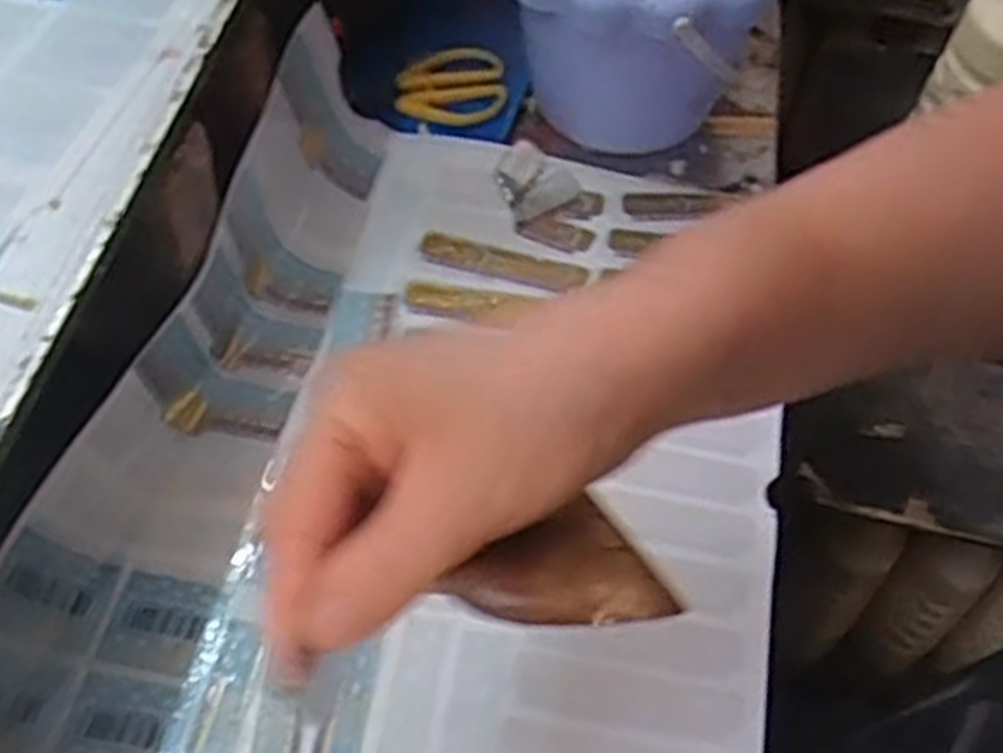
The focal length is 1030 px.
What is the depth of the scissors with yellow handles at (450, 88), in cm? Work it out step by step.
Endpoints: (395, 88), (508, 88)
True size ≈ 6.7 cm
Size in the image = 508 − 395 = 113 px
Depth = focal length × true size / size in the image = 1030 × 6.7 / 113 = 61.1 cm
